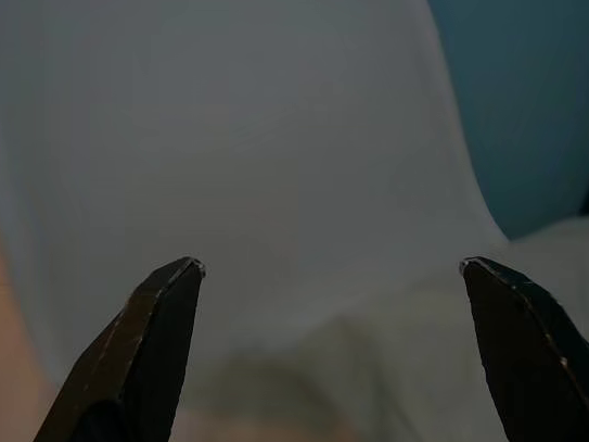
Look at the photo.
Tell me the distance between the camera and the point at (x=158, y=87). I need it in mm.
251
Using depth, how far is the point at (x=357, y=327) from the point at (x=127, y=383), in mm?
265
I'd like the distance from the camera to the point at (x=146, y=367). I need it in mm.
75
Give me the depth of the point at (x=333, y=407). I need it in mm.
263
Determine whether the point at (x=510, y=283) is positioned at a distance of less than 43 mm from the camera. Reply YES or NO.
NO
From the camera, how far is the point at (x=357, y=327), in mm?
318
